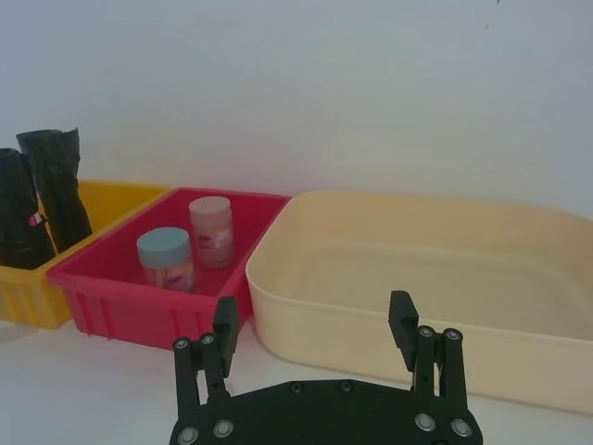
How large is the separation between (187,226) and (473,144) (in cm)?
39.6

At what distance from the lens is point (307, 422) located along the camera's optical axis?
0.10 meters

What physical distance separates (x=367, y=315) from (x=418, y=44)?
0.33 metres

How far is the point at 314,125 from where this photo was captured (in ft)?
1.63

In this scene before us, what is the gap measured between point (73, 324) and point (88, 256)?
0.07 metres

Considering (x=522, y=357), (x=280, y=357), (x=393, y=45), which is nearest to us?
(x=522, y=357)

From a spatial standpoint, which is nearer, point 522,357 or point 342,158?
point 522,357

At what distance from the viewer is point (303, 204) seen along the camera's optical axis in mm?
490

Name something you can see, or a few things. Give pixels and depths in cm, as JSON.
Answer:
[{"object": "red bin", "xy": [103, 307], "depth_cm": 33.0}]

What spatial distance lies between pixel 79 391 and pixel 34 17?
52.5 centimetres

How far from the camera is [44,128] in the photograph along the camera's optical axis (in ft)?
1.99

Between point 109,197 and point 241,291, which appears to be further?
point 109,197

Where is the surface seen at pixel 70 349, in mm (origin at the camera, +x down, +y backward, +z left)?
(119, -338, 213)

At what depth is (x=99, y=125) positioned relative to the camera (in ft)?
1.92

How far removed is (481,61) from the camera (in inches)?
15.91

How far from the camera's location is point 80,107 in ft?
1.87

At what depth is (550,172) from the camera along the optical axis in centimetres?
43.5

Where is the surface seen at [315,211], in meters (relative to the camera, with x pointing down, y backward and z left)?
(-0.015, -0.501, -0.024)
